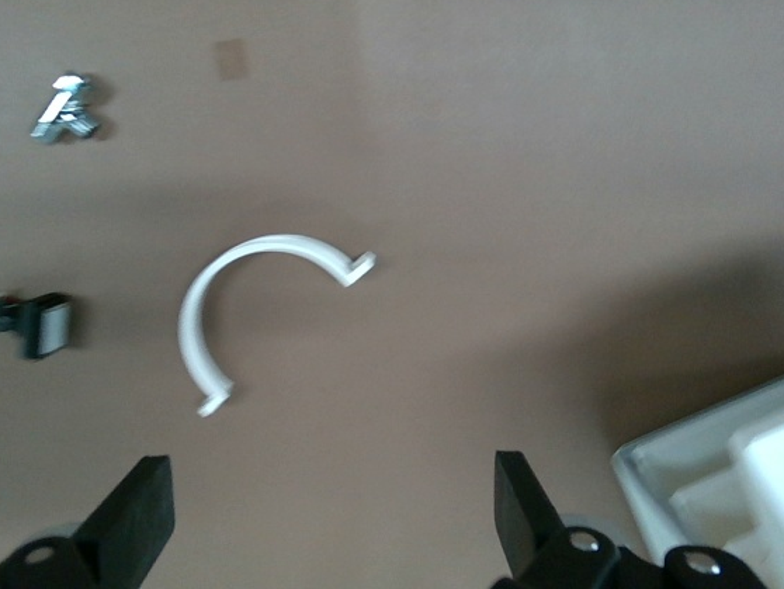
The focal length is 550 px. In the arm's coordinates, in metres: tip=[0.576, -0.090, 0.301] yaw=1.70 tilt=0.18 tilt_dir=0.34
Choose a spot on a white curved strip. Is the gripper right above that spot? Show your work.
White curved strip: pixel (318, 252)
Going straight down, the gripper lands at: (344, 236)
Gap right in the picture ≈ -0.022 m
Gap up in the picture ≈ -0.010 m
Picture right, in the arm's axes = (cos(yaw), sin(yaw)) = (cos(1.70), sin(1.70)) = (-0.129, 0.992)
Picture up, in the arm's axes = (-sin(yaw), cos(yaw)) = (-0.992, -0.129)
Move = gap right × picture right + gap up × picture up = -0.022 × (-0.129, 0.992) + (-0.010) × (-0.992, -0.129) = (0.013, -0.021) m
Target = tip + move = (0.576, -0.090) + (0.013, -0.021) = (0.589, -0.111) m
Length of the move = √(0.013² + (-0.021)²) = 0.025 m
Lined up (within 0.02 m)? 0.025 ≥ 0.02, so no
